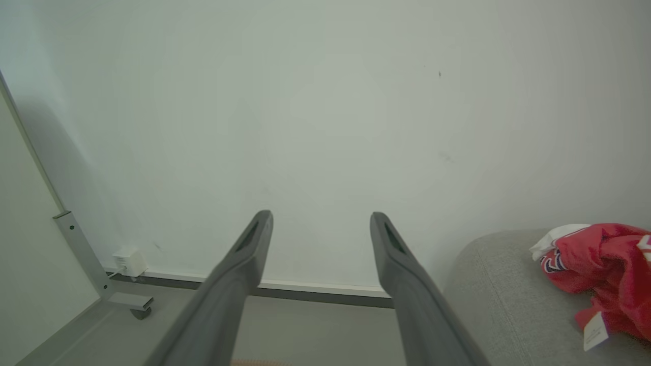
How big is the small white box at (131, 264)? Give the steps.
Actual size ≈ 11.8 cm
Edges: (123, 247), (136, 276)
Size in pixels = √((136 - 123)² + (276 - 247)²) = 32 px
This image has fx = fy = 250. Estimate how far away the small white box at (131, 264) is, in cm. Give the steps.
Depth = focal length × actual size / size in pixels = 250 × 11.8 / 32 = 92.2 cm
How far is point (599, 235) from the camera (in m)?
0.23
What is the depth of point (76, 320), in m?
0.71
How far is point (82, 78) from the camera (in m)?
0.65
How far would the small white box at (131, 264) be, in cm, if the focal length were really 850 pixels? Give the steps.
Depth = focal length × actual size / size in pixels = 850 × 11.8 / 32 = 313.4 cm
